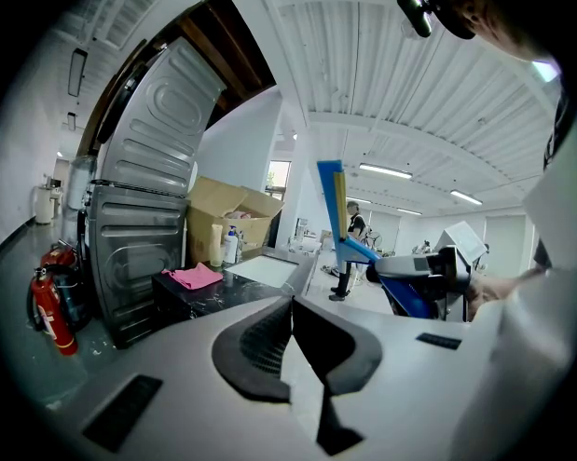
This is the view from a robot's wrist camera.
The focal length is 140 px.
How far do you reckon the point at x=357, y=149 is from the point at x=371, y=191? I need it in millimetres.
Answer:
About 2152 millimetres
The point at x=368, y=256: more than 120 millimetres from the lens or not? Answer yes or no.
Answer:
Yes
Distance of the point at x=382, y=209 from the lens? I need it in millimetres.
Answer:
About 4435 millimetres
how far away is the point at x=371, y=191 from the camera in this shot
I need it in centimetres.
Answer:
About 420.8 centimetres
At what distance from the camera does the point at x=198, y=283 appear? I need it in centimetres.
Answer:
About 41.1 centimetres
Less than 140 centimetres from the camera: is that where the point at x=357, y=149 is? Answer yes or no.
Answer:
No
